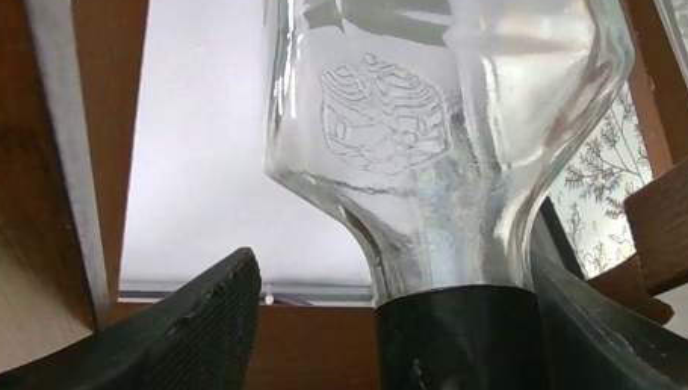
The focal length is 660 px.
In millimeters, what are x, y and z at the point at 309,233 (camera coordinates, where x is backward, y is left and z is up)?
(-640, 32, -37)

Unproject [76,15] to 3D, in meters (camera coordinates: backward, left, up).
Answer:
(-0.192, 0.077, 0.052)

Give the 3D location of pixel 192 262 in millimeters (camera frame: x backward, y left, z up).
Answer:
(-647, 145, -65)

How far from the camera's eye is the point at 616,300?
0.366 feet

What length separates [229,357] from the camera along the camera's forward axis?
120mm

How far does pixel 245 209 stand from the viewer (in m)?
0.608

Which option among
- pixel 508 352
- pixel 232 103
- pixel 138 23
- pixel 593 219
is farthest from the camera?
pixel 232 103

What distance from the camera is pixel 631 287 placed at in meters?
0.105

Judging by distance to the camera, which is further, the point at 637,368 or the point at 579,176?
the point at 579,176

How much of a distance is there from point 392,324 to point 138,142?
0.458 metres

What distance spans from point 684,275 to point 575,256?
293 mm

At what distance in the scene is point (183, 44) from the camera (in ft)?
1.536

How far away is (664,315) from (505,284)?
0.028 m

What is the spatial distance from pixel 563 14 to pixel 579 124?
0.067 feet

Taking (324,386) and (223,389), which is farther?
(324,386)

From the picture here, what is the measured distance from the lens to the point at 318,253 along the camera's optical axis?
0.664 metres

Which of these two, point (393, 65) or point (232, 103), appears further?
point (232, 103)

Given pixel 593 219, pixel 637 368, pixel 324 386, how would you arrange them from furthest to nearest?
pixel 593 219
pixel 324 386
pixel 637 368

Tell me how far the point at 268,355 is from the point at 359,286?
546 mm

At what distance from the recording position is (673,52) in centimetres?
25.4

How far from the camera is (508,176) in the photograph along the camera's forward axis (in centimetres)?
11.4

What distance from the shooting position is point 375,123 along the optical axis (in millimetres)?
113
